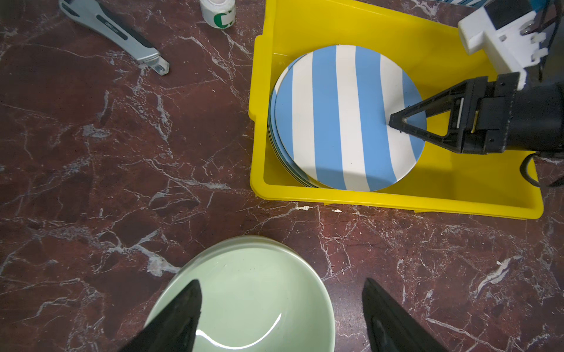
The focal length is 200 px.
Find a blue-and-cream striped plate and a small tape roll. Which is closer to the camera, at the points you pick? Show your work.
Blue-and-cream striped plate: pixel (345, 115), depth ≈ 26.8 cm
Small tape roll: pixel (218, 12), depth ≈ 29.8 cm
Depths: 26.8 < 29.8
Closer: blue-and-cream striped plate
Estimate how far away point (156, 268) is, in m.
0.243
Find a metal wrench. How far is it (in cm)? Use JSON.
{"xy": [112, 31], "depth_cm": 27.1}
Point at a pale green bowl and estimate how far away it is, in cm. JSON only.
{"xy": [244, 305], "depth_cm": 21.4}
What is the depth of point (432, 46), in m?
0.294
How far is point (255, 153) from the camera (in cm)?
19.2
